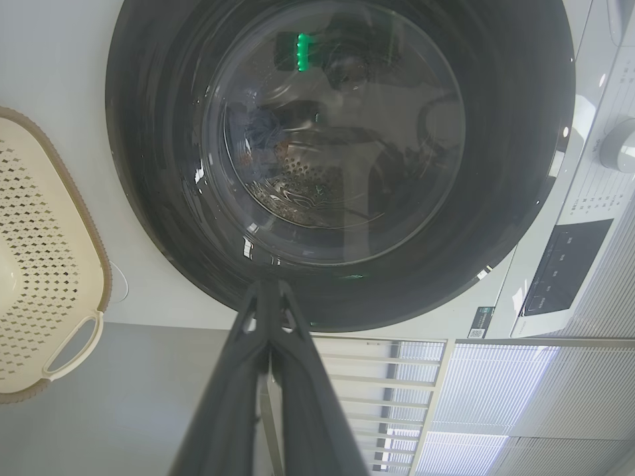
Input: If you stretched a string from point (x=107, y=281) straight to point (x=5, y=436), how long would it be? Answer in cm.
Output: approx. 26.8 cm
Input: Work out how far point (x=438, y=263) is from the camera's viewpoint. Answer in cm.
Output: approx. 40.8 cm
Input: Camera distance of point (x=390, y=249)? Answer in cm.
Output: approx. 42.2 cm
Input: Point (x=107, y=281) and point (x=537, y=160): which of them is farther from the lens?
Output: point (x=107, y=281)
Input: How far back from the lens is point (x=5, y=436)? Answer in cm.
Output: approx. 40.5 cm
Input: Depth comparison between point (x=492, y=52) and point (x=573, y=151): which is farther?
Output: point (x=573, y=151)
